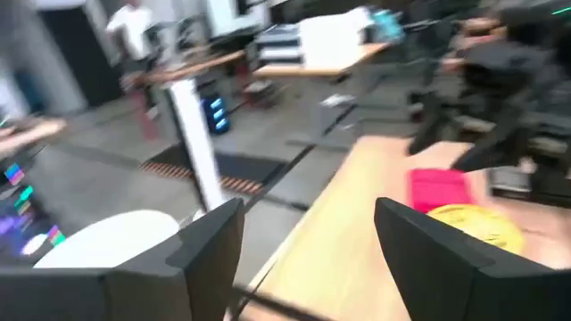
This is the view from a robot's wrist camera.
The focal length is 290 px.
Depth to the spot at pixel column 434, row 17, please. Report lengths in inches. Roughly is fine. 156 in.
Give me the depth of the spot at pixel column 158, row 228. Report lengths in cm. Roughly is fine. 88 cm.
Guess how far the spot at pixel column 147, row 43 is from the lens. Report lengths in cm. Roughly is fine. 373 cm.
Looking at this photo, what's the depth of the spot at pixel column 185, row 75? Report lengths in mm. 3566 mm.
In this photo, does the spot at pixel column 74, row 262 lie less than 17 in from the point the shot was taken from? No.
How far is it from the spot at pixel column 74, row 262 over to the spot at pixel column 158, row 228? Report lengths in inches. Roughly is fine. 9 in.
